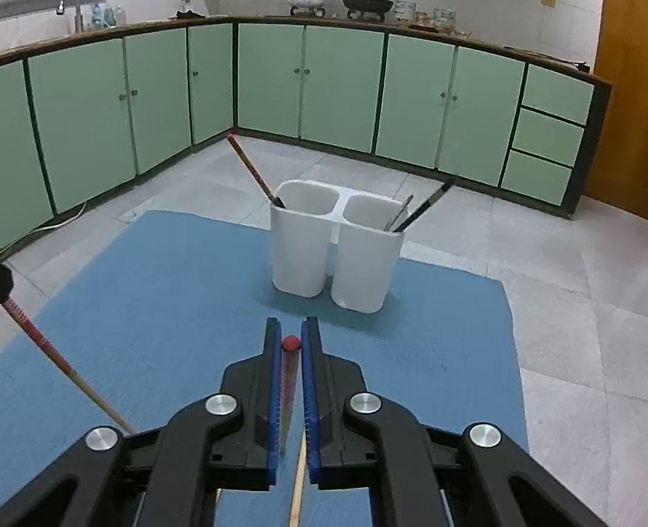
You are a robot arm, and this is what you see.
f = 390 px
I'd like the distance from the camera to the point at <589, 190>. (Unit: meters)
2.169
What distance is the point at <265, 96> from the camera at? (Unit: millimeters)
2206
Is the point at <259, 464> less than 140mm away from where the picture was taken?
yep
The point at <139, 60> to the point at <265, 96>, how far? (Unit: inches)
35.2
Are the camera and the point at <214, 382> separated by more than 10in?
yep
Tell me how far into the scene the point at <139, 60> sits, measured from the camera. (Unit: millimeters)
1468
